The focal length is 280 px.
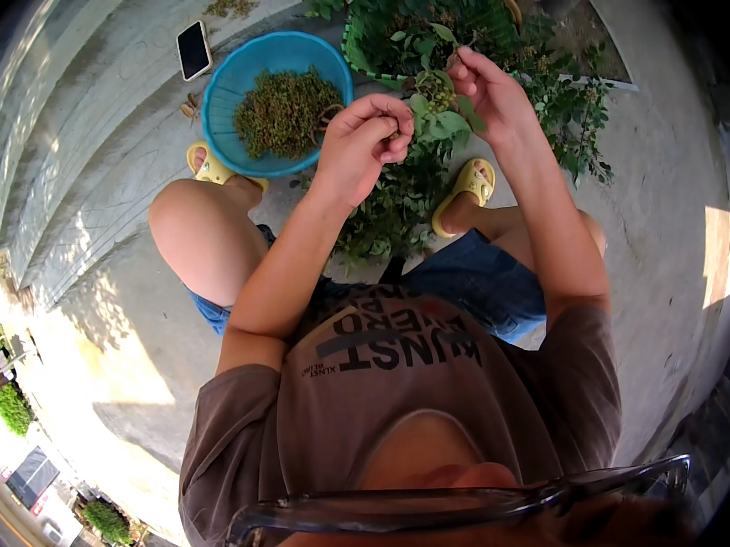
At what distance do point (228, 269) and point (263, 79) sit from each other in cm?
52.2

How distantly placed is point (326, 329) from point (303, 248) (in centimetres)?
9.1

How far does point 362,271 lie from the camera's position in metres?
0.855

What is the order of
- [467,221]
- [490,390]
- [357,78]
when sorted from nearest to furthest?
[490,390] → [357,78] → [467,221]

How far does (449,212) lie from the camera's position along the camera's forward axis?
737mm

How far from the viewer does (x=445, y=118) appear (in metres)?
0.256

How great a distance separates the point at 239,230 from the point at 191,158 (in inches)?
17.10

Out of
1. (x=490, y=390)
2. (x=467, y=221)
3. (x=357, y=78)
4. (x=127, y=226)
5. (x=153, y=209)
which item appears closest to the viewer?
(x=490, y=390)

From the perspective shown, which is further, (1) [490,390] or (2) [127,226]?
(2) [127,226]

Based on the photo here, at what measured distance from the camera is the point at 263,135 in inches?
22.75

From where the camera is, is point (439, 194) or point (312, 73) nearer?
point (312, 73)

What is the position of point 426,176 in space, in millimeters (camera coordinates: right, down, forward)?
(166, -262, 715)

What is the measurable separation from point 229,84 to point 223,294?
1.718 ft

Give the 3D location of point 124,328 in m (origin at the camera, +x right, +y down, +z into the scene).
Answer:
(-1.252, 0.275, 1.054)

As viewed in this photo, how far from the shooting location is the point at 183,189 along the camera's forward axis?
287 mm

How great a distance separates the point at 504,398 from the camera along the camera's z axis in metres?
0.218

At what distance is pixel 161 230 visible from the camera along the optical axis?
28.2 centimetres

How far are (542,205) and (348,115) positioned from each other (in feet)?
0.697

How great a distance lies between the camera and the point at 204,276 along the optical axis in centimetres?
32.7

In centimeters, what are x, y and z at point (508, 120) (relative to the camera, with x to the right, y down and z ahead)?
(14.0, -14.8, 21.7)

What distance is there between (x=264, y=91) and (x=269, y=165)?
199mm

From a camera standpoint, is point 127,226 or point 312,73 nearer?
point 312,73

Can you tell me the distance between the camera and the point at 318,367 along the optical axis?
24.7 centimetres
